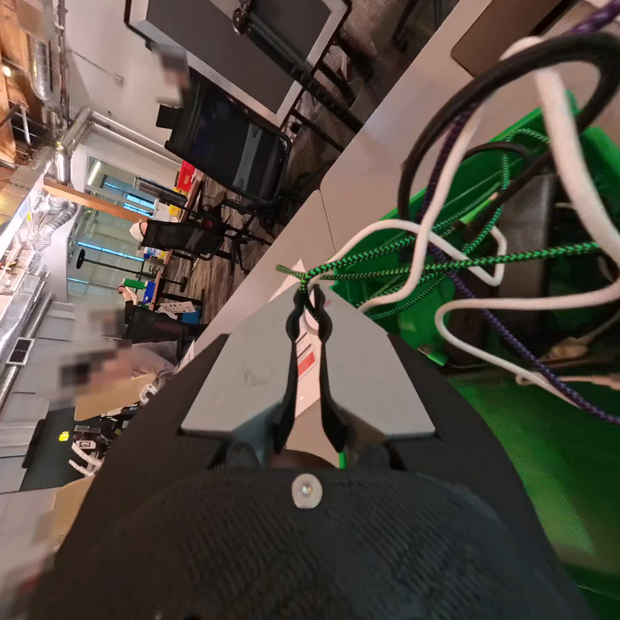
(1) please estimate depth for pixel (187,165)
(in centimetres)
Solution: 237
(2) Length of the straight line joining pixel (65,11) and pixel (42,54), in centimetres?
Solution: 90
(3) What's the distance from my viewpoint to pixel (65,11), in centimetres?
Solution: 390
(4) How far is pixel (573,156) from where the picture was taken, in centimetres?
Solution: 8
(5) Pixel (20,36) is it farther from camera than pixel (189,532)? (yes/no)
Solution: Yes
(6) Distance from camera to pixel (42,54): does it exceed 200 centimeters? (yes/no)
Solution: Yes
